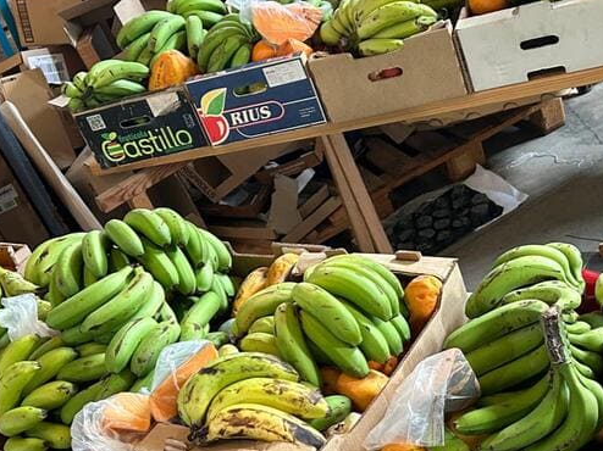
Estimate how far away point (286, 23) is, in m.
3.34
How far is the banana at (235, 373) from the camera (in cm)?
182.8
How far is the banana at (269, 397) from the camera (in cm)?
177.3
